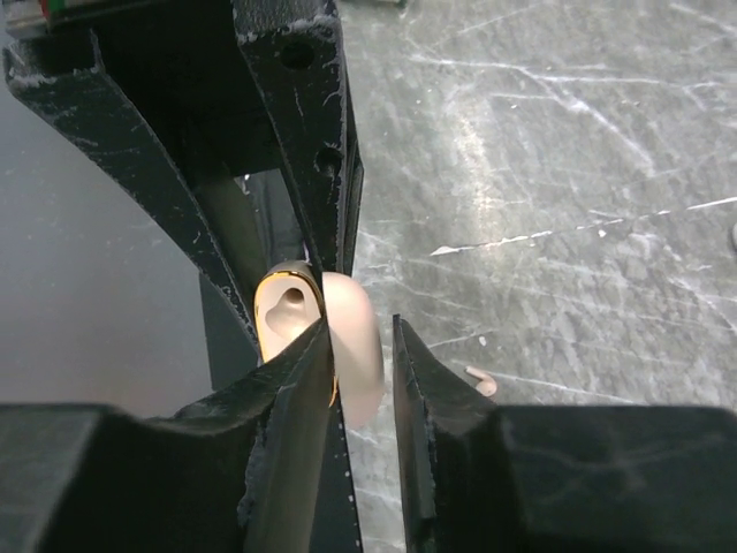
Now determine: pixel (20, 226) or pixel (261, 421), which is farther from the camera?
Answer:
pixel (20, 226)
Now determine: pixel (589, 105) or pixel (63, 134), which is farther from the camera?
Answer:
pixel (589, 105)
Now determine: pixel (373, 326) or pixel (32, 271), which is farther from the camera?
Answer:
pixel (32, 271)
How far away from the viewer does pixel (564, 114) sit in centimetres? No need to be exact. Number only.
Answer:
42
